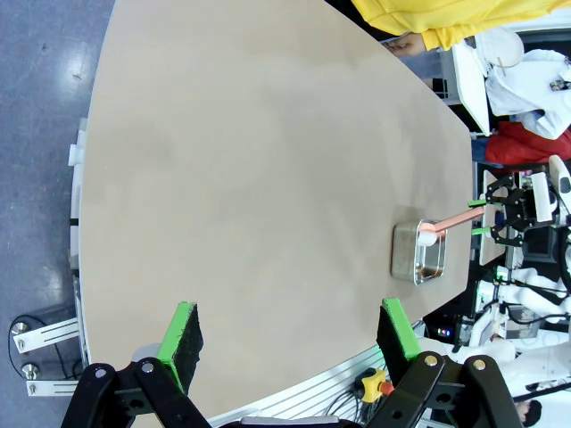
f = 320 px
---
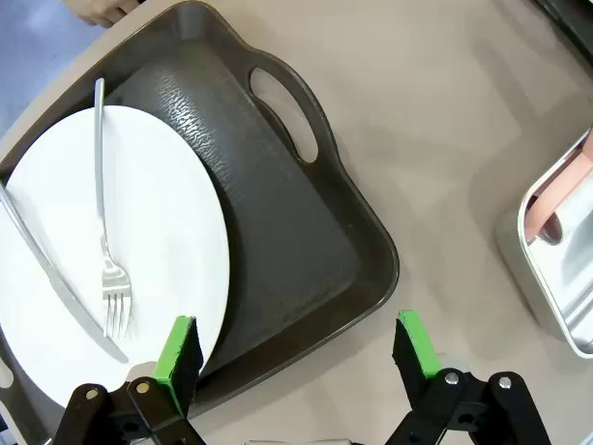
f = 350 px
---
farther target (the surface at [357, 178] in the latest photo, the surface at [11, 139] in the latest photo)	surface at [11, 139] in the latest photo
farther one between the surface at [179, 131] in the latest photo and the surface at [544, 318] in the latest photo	surface at [179, 131] in the latest photo
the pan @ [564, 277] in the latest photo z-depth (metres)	0.218
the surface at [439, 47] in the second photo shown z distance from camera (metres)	0.250
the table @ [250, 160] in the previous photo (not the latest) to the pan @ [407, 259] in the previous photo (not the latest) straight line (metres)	0.366
